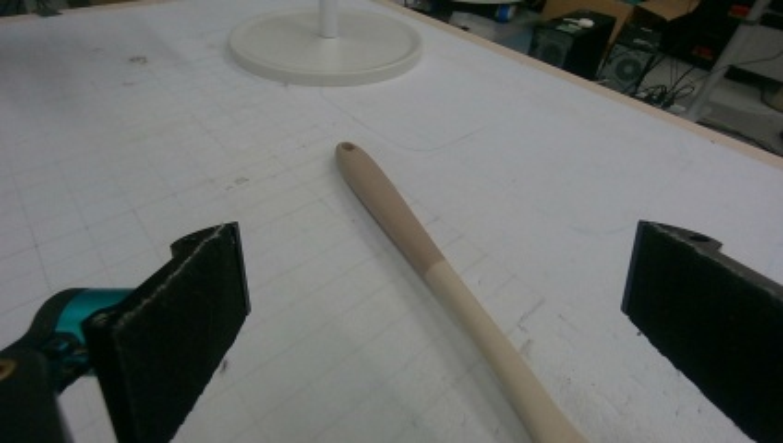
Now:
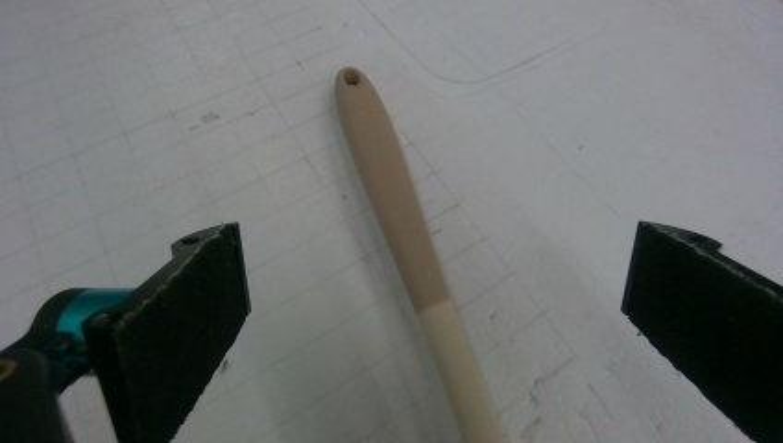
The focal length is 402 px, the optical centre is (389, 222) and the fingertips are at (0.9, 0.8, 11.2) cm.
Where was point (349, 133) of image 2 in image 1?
[352, 178]
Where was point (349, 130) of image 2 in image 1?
[352, 176]
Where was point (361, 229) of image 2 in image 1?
[369, 238]
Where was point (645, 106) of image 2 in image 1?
[552, 157]
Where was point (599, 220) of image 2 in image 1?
[540, 221]
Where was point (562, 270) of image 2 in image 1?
[521, 250]
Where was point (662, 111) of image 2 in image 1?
[564, 159]
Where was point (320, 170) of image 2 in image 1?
[332, 206]
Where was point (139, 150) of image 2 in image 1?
[187, 203]
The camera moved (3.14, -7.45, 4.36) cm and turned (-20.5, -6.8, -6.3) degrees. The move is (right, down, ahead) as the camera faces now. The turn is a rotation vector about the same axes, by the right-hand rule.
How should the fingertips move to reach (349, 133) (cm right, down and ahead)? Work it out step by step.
In image 1: (352, 178)
Lens distortion: small
Corrected for the turn = (352, 178) rotated by (20.5, 6.8, 6.3) degrees = (413, 18)
Disparity in y = 18 − 133 = -115 px
Pixels from centre = 18 − 222 = -204 px
Depth = (focal length × move down − pixels from centre × move ahead) ÷ disparity = (402 × (-7.45) − (-204) × 4.36) ÷ (-115) = (-2994.9 − (-889.44)) ÷ (-115) = -2105.46 ÷ (-115) = 18.3 cm
Right of the camera = (x − centre x) × depth ÷ focal length = (349 − 389) × 18.3 ÷ 402 = -1.8 cm
Down from the camera = (y − centre y) × depth ÷ focal length = (133 − 222) × 18.3 ÷ 402 = -4.1 cm
From the fingertips = (right, down, depth) − fingertips = (-1.8, -4.1, 18.3) − (0.9, 0.8, 11.2) = (-2.7, -4.9, 7.1) cm
Between the fingers? no
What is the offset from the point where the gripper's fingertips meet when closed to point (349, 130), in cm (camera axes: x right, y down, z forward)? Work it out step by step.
In image 1: (352, 176)
Lens distortion: small
Corrected for the turn = (352, 176) rotated by (20.5, 6.8, 6.3) degrees = (413, 16)
Disparity in y = 16 − 130 = -114 px
Pixels from centre = 16 − 222 = -206 px
Depth = (focal length × move down − pixels from centre × move ahead) ÷ disparity = (402 × (-7.45) − (-206) × 4.36) ÷ (-114) = (-2994.9 − (-898.16)) ÷ (-114) = -2096.74 ÷ (-114) = 18.4 cm
Right of the camera = (x − centre x) × depth ÷ focal length = (349 − 389) × 18.4 ÷ 402 = -1.8 cm
Down from the camera = (y − centre y) × depth ÷ focal length = (130 − 222) × 18.4 ÷ 402 = -4.2 cm
From the fingertips = (right, down, depth) − fingertips = (-1.8, -4.2, 18.4) − (0.9, 0.8, 11.2) = (-2.7, -5.0, 7.2) cm
Between the fingers? no
